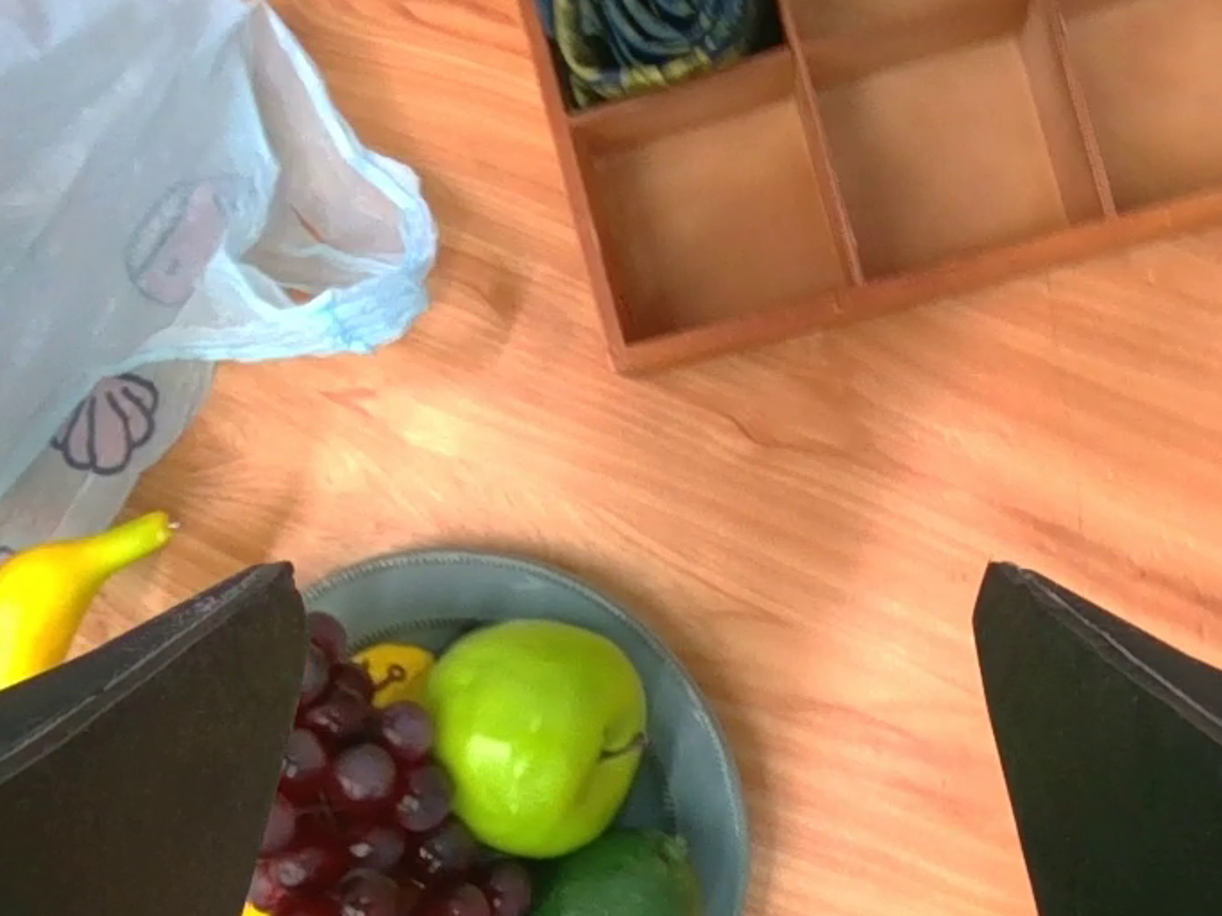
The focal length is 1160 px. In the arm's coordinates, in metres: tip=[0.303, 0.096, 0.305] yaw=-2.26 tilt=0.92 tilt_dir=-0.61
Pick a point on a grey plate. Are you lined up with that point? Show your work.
Grey plate: pixel (412, 598)
Spot straight below the gripper: (734, 528)
Offset right in the picture ≈ -0.121 m
Offset up in the picture ≈ -0.026 m
Picture right, in the arm's axes = (cos(yaw), sin(yaw)) = (cos(-2.26), sin(-2.26)) = (-0.636, -0.772)
Picture up, in the arm's axes = (-sin(yaw), cos(yaw)) = (0.772, -0.636)
Move = offset right × picture right + offset up × picture up = -0.121 × (-0.636, -0.772) + (-0.026) × (0.772, -0.636) = (0.057, 0.110) m
New position = tip + move = (0.303, 0.096) + (0.057, 0.110) = (0.360, 0.206) m
Length of the move = √(0.057² + 0.110²) = 0.124 m
Lined up (within 0.02 m)? 0.124 ≥ 0.02, so no
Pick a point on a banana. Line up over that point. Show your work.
Banana: pixel (38, 594)
Spot straight below the gripper: (734, 528)
Offset right in the picture ≈ -0.226 m
Offset up in the picture ≈ -0.019 m
Picture right, in the arm's axes = (cos(yaw), sin(yaw)) = (cos(-2.26), sin(-2.26)) = (-0.636, -0.772)
Picture up, in the arm's axes = (-sin(yaw), cos(yaw)) = (0.772, -0.636)
Move = offset right × picture right + offset up × picture up = -0.226 × (-0.636, -0.772) + (-0.019) × (0.772, -0.636) = (0.129, 0.187) m
New position = tip + move = (0.303, 0.096) + (0.129, 0.187) = (0.432, 0.283) m
Length of the move = √(0.129² + 0.187²) = 0.227 m
Lined up before the move (within 0.02 m)? 0.227 ≥ 0.02, so no
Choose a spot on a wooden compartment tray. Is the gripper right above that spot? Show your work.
Wooden compartment tray: pixel (1008, 115)
Spot straight below the gripper: (734, 528)
Offset right in the picture ≈ 0.103 m
Offset up in the picture ≈ 0.151 m
Picture right, in the arm's axes = (cos(yaw), sin(yaw)) = (cos(-2.26), sin(-2.26)) = (-0.636, -0.772)
Picture up, in the arm's axes = (-sin(yaw), cos(yaw)) = (0.772, -0.636)
Move = offset right × picture right + offset up × picture up = 0.103 × (-0.636, -0.772) + 0.151 × (0.772, -0.636) = (0.051, -0.176) m
New position = tip + move = (0.303, 0.096) + (0.051, -0.176) = (0.354, -0.080) m
Length of the move = √(0.051² + (-0.176)²) = 0.183 m
Lined up (within 0.02 m)? 0.183 ≥ 0.02, so no
